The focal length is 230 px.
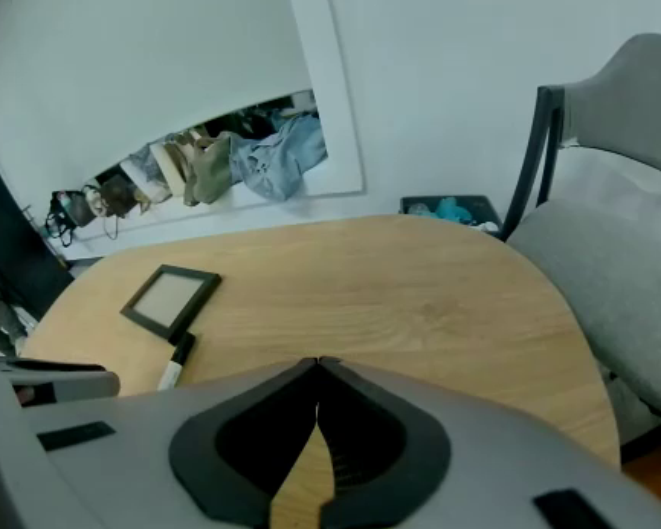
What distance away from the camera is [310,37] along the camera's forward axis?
0.440 metres

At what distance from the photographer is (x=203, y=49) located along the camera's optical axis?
0.588 m

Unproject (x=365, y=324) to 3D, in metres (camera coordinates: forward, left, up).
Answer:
(0.228, -0.035, -0.060)

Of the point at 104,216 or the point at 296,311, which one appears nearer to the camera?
the point at 296,311

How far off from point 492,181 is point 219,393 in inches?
34.90

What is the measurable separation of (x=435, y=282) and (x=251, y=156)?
0.783 m

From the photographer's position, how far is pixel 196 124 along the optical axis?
813 mm

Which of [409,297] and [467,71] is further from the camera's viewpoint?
[467,71]

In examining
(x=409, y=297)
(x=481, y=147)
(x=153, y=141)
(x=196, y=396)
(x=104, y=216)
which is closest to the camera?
(x=196, y=396)

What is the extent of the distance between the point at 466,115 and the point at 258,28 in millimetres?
743

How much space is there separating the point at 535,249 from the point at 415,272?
6.75 inches

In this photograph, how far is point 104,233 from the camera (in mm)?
1100

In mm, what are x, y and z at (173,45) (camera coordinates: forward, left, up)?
(562, 612, 842)

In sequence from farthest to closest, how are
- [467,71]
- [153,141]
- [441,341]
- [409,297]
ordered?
[153,141] > [467,71] > [409,297] > [441,341]

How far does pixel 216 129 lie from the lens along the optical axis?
3.065ft

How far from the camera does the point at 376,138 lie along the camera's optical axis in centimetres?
62.9

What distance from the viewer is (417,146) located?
0.627 meters

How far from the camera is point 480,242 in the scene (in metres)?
0.272

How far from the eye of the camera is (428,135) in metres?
0.599

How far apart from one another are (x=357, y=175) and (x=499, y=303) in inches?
24.06

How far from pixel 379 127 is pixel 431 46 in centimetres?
26.7

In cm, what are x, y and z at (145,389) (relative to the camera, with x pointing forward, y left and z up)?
(20.7, 20.7, -14.7)

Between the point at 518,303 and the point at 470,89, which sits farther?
the point at 470,89
